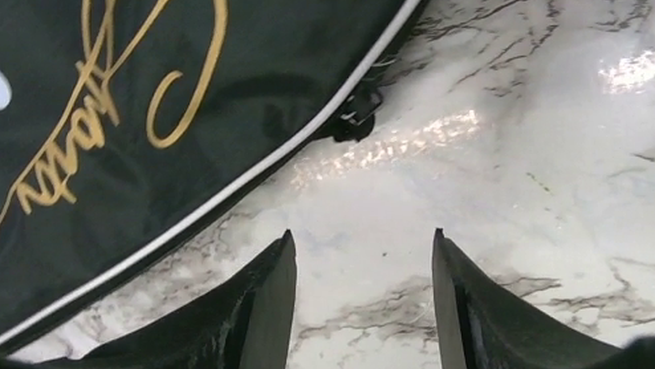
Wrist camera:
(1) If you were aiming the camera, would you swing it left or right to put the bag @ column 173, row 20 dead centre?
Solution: Left.
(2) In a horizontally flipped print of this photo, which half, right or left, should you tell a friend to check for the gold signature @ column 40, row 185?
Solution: Right.
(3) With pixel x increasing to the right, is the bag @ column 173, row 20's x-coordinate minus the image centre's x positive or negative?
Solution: Negative.
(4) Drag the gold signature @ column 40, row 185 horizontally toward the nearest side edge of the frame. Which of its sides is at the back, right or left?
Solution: Right.
